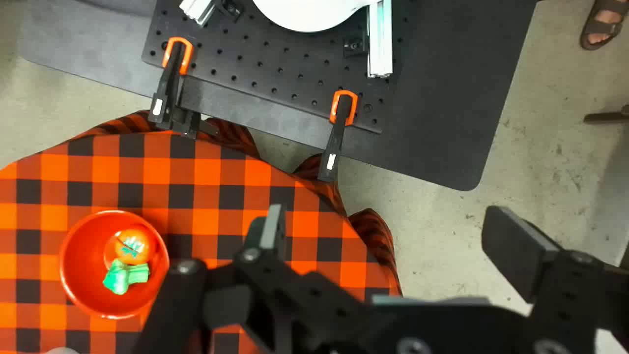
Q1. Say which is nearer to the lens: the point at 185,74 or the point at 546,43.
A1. The point at 185,74

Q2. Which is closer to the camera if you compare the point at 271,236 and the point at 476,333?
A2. The point at 476,333

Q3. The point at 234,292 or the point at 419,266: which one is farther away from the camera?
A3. The point at 419,266

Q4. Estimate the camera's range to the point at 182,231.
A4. 58.9 cm

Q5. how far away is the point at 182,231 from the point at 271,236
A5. 50.7 cm

